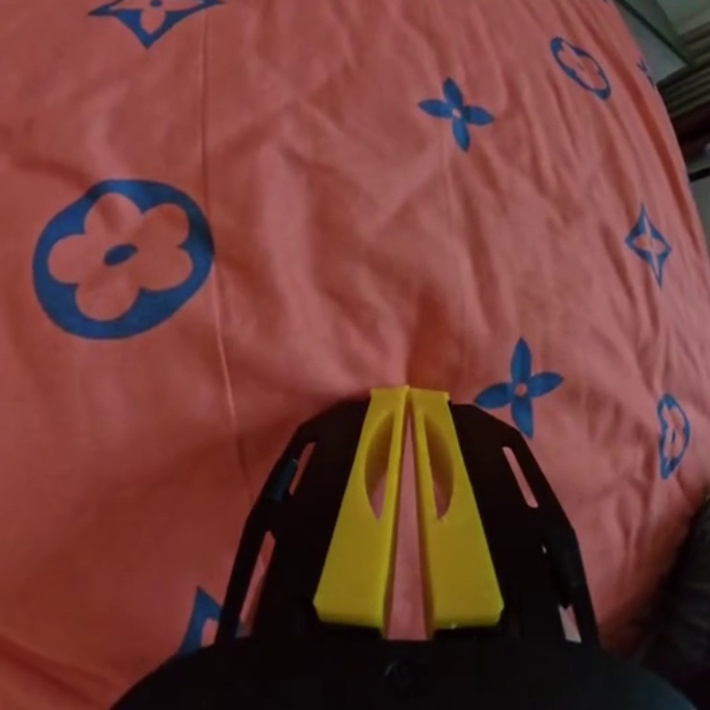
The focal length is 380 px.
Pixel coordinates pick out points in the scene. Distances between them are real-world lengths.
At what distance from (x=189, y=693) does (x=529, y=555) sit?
0.219 feet

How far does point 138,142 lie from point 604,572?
0.345 metres

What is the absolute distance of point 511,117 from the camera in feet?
0.636

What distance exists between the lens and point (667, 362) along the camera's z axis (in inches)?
8.58

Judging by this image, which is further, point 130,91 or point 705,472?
point 705,472

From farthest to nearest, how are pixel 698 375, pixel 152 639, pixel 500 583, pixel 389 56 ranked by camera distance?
pixel 698 375, pixel 389 56, pixel 152 639, pixel 500 583

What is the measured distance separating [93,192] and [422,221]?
0.456ft

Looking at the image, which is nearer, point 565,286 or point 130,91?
point 130,91

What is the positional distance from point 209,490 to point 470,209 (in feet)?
0.555

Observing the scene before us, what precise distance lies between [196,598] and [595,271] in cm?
26.3

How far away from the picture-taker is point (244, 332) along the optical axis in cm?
13.4

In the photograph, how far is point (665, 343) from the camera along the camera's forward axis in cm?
21.7

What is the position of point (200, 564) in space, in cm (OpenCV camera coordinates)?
(-5.9, 7.6, 12.0)

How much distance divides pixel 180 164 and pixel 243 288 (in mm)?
60

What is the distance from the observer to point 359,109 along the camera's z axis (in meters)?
0.162

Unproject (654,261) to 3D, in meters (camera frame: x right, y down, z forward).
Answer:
(0.221, -0.075, 0.222)

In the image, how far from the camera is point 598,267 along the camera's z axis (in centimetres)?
19.9

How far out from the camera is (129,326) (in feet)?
0.401

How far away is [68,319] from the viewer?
0.115 meters

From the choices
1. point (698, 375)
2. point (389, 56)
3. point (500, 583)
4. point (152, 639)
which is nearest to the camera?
point (500, 583)

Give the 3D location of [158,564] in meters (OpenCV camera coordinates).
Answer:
(-0.074, 0.074, 0.115)

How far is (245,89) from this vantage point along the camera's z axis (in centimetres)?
14.5
